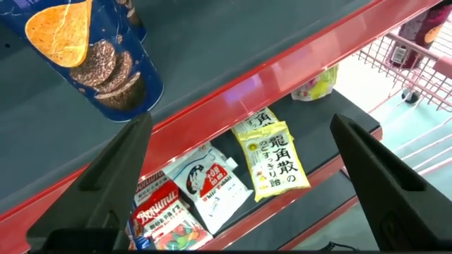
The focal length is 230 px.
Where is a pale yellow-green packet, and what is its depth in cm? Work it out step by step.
Position in the image: (277, 172)
Edge pixels: (264, 127), (282, 192)
Span in pixels = √((282 - 264)² + (192 - 127)²) = 67 px
Physical span ≈ 18.0 cm
Depth = focal length · physical span / span in pixels = 230 · 18.0 / 67 = 61.8 cm
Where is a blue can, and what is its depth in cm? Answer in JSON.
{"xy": [78, 32], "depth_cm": 14.7}
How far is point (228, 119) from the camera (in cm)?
23.0
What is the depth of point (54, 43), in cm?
14.9
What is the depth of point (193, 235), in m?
0.54
